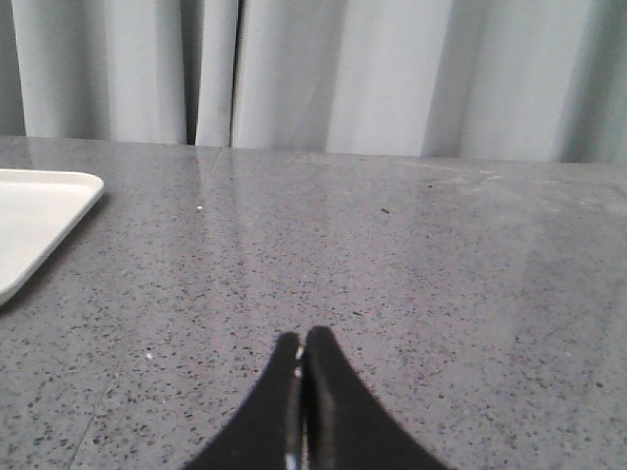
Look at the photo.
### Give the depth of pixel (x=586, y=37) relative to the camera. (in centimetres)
58.4 centimetres

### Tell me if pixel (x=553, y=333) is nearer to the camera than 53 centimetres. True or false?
true

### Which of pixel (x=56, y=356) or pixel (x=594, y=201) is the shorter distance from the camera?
pixel (x=56, y=356)

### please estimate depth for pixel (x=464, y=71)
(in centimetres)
61.1 centimetres

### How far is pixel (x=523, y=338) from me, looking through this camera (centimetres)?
29.2 centimetres

